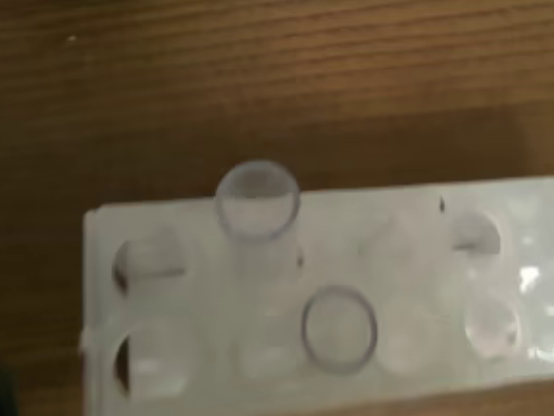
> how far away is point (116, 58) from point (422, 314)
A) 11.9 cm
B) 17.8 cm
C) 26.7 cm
B
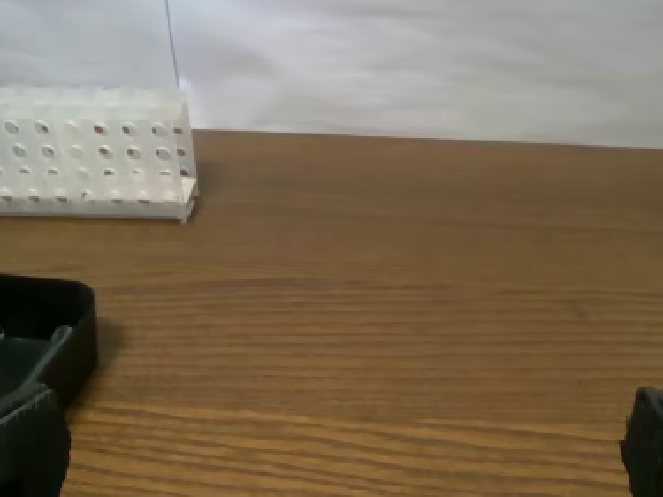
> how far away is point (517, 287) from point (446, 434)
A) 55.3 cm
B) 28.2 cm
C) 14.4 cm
C
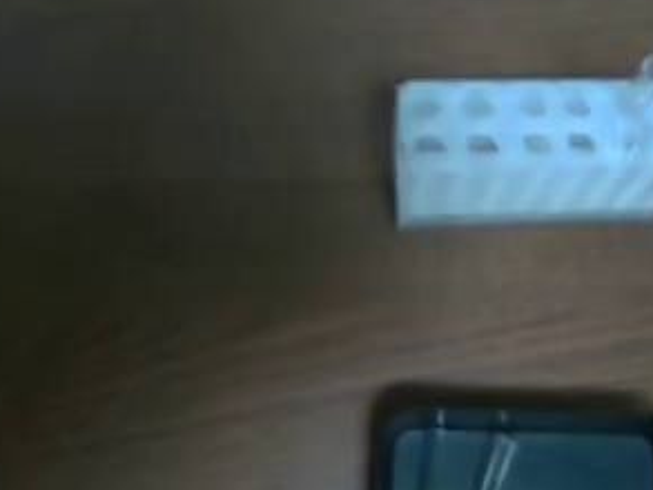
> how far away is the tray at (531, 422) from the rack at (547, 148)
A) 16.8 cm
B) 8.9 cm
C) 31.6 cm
A
